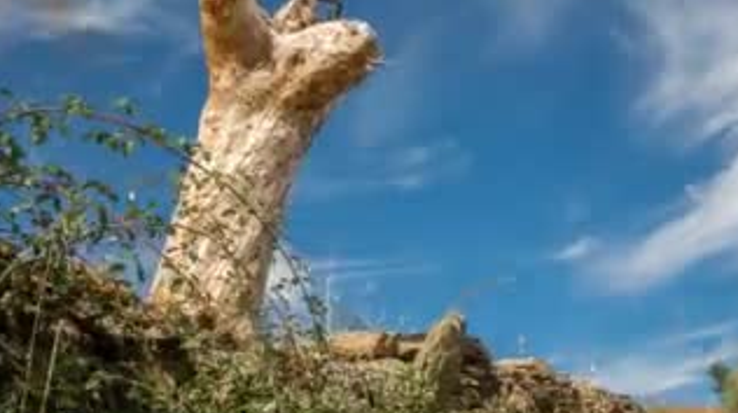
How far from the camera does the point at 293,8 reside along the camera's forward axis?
8.15 metres

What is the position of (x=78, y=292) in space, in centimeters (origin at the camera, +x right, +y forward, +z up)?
(-130, 451, -39)

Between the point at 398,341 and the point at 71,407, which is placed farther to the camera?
the point at 398,341

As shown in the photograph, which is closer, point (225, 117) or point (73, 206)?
point (73, 206)

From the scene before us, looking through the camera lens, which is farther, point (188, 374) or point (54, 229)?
point (188, 374)

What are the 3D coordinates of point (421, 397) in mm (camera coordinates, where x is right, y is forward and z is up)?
(276, 5231, -1001)

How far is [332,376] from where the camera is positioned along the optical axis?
5.22m

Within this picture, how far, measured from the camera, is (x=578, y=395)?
774cm

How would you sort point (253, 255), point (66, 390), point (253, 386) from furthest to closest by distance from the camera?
point (253, 255)
point (253, 386)
point (66, 390)

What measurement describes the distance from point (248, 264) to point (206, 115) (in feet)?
5.12

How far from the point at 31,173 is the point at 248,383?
52.0 inches

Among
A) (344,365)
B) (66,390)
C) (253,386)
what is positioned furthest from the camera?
(344,365)

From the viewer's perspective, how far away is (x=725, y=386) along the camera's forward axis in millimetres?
22512

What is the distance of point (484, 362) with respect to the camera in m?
6.96

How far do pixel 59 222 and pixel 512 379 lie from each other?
4.27 m

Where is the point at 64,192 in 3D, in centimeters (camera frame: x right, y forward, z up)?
(-121, 401, 6)

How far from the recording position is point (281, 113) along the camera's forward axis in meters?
7.32

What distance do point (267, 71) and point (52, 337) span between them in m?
3.60

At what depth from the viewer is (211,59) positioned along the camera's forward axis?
7622 millimetres

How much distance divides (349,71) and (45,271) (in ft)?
12.9

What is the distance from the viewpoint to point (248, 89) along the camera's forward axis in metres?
7.39

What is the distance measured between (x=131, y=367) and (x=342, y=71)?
3656mm

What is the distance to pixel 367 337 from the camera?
22.4 ft
